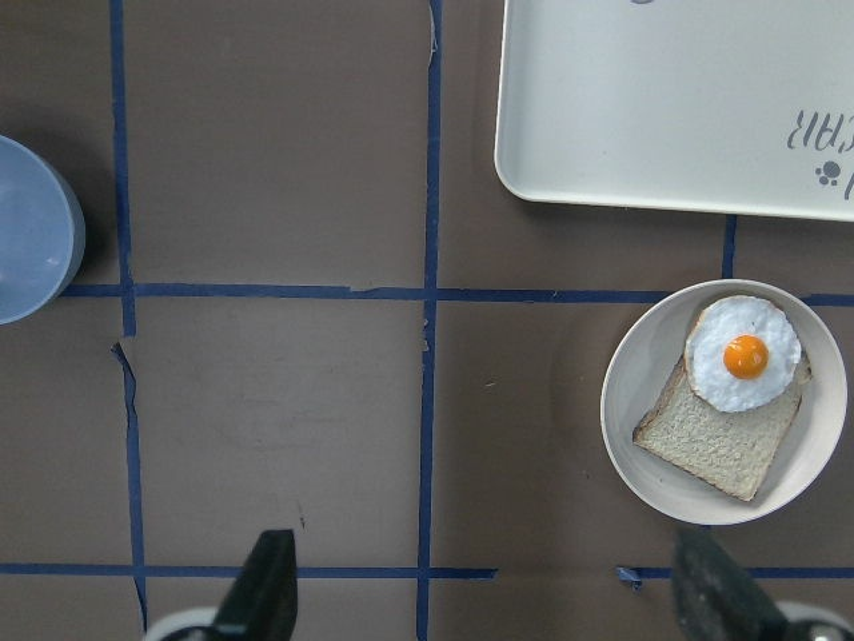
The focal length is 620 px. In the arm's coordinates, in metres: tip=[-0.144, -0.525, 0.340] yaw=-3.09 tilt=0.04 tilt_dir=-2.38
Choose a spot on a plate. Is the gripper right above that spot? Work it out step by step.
Plate: at (647, 353)
Going straight down, the gripper lands at: (435, 358)
Gap right in the image ≈ 0.171 m
Gap up in the image ≈ 0.000 m
Image right, in the arm's axes = (cos(yaw), sin(yaw)) = (cos(-3.09), sin(-3.09)) = (-0.999, -0.052)
Image up, in the arm's axes = (-sin(yaw), cos(yaw)) = (0.052, -0.999)
Move = gap right * image right + gap up * image up = 0.171 * (-0.999, -0.052) + 0.000 * (0.052, -0.999) = (-0.171, -0.009) m
New position = tip + move = (-0.144, -0.525) + (-0.171, -0.009) = (-0.315, -0.534) m
Length of the move = sqrt((-0.171)^2 + (-0.009)^2) = 0.171 m
Lined up (within 0.02 m)? 0.171 >= 0.02, so no
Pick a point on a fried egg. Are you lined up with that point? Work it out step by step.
Fried egg: at (742, 346)
Going straight down, the gripper lands at: (435, 358)
Gap right in the image ≈ 0.236 m
Gap up in the image ≈ 0.007 m
Image right, in the arm's axes = (cos(yaw), sin(yaw)) = (cos(-3.09), sin(-3.09)) = (-0.999, -0.052)
Image up, in the arm's axes = (-sin(yaw), cos(yaw)) = (0.052, -0.999)
Move = gap right * image right + gap up * image up = 0.236 * (-0.999, -0.052) + 0.007 * (0.052, -0.999) = (-0.235, -0.019) m
New position = tip + move = (-0.144, -0.525) + (-0.235, -0.019) = (-0.379, -0.544) m
Length of the move = sqrt((-0.235)^2 + (-0.019)^2) = 0.236 m
Lined up (within 0.02 m)? 0.236 >= 0.02, so no
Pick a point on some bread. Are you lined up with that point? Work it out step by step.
Bread: at (727, 448)
Going straight down, the gripper lands at: (435, 358)
Gap right in the image ≈ 0.233 m
Gap up in the image ≈ -0.077 m
Image right, in the arm's axes = (cos(yaw), sin(yaw)) = (cos(-3.09), sin(-3.09)) = (-0.999, -0.052)
Image up, in the arm's axes = (-sin(yaw), cos(yaw)) = (0.052, -0.999)
Move = gap right * image right + gap up * image up = 0.233 * (-0.999, -0.052) + (-0.077) * (0.052, -0.999) = (-0.237, 0.065) m
New position = tip + move = (-0.144, -0.525) + (-0.237, 0.065) = (-0.381, -0.460) m
Length of the move = sqrt((-0.237)^2 + 0.065^2) = 0.246 m
Lined up (within 0.02 m)? 0.246 >= 0.02, so no
